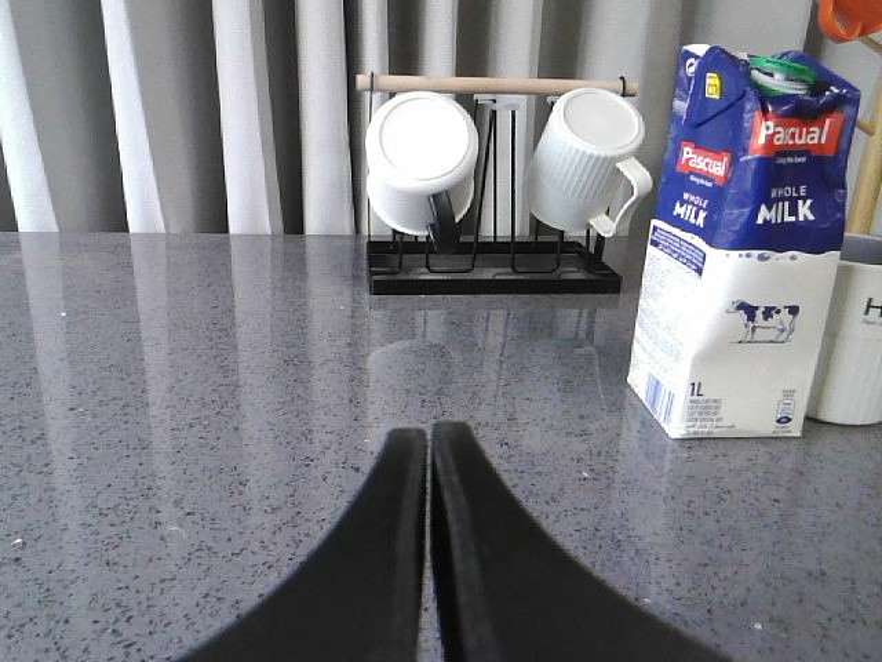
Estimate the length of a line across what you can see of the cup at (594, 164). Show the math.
Real size: about 11.7 cm
Endpoints: (568, 231), (621, 98)
Size in the image = sqrt((621 - 568)^2 + (231 - 98)^2) = 143 px
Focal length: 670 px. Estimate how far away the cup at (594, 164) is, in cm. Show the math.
Depth = focal length * real size / size in the image = 670 * 11.7 / 143 = 54.8 cm
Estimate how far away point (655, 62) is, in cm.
74.5
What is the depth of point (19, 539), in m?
0.282
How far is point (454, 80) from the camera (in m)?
0.577
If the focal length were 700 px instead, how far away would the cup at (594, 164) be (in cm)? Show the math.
Depth = focal length * real size / size in the image = 700 * 11.7 / 143 = 57.3 cm
